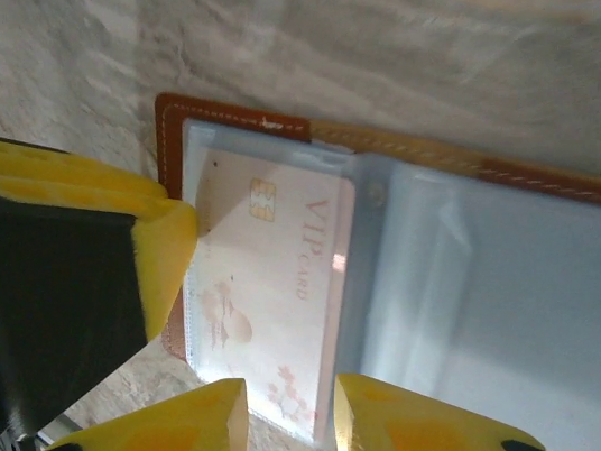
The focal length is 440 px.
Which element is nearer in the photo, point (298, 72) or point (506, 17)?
point (506, 17)

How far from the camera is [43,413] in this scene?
0.101m

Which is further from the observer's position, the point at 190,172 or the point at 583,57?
the point at 190,172

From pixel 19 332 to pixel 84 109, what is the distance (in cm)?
10.3

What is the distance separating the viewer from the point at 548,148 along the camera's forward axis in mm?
94

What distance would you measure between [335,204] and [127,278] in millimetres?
55

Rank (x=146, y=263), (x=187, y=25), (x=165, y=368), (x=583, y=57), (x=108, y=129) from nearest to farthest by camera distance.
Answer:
(x=583, y=57) < (x=146, y=263) < (x=187, y=25) < (x=108, y=129) < (x=165, y=368)

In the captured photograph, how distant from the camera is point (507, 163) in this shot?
98 mm

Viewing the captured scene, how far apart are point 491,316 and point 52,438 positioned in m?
0.302

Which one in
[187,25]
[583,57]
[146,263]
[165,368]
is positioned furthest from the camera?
[165,368]

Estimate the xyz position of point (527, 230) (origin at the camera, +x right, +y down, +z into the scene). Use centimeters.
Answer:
(4.9, 0.1, 9.6)

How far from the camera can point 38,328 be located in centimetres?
9.4

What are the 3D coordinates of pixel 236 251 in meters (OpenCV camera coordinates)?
(-0.020, 0.008, 0.138)

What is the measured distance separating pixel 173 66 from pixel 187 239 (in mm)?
55

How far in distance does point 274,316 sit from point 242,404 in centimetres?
5.0

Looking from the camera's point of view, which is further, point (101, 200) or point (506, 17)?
point (101, 200)

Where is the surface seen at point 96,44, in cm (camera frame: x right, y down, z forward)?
(-7.1, -6.3, 15.1)

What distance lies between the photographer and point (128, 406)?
0.220m

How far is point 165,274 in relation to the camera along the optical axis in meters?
0.117

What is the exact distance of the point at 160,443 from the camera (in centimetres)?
7.1

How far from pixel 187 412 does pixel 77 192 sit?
66 mm

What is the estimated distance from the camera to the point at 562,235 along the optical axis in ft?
0.304

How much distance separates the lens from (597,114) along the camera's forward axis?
88 millimetres
